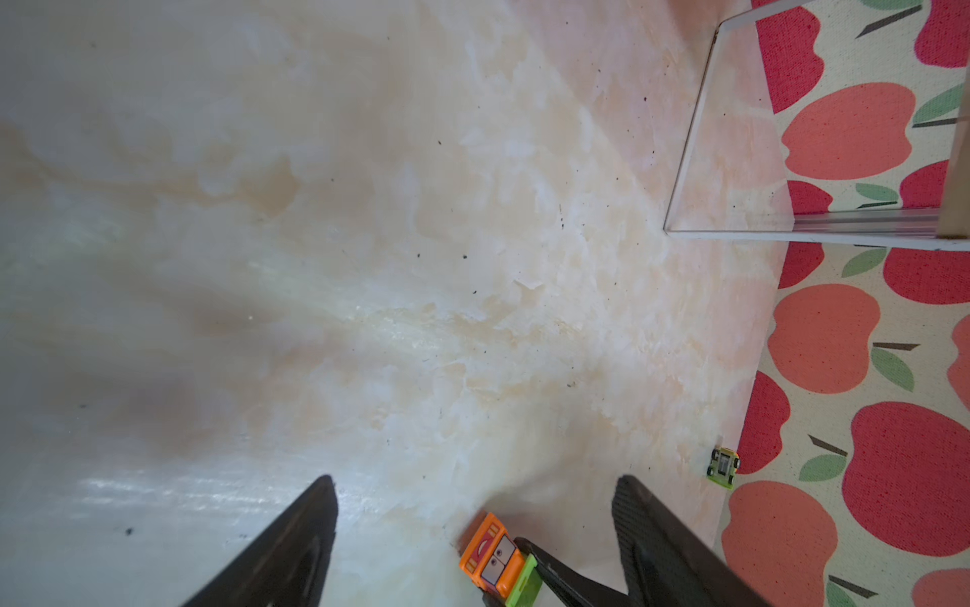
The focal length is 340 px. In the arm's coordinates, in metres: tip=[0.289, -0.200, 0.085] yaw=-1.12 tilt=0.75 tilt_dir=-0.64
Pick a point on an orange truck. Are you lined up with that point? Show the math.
Orange truck: pixel (496, 565)
Where the gripper would land if lowered vertically: (374, 400)
Error right in the picture ≈ 0.053 m
Error up in the picture ≈ -0.093 m
Picture right, in the arm's axes = (cos(yaw), sin(yaw)) = (cos(-1.12), sin(-1.12)) = (0.436, -0.900)
Picture up, in the arm's axes = (-sin(yaw), cos(yaw)) = (0.900, 0.436)
Move = error right · picture right + error up · picture up = 0.053 · (0.436, -0.900) + (-0.093) · (0.900, 0.436) = (-0.061, -0.088) m
Goal = tip + move = (0.289, -0.200) + (-0.061, -0.088) = (0.228, -0.288) m
Distance to move = √((-0.061)² + (-0.088)²) = 0.107 m
Lined up (within 0.02 m)? 0.107 ≥ 0.02, so no
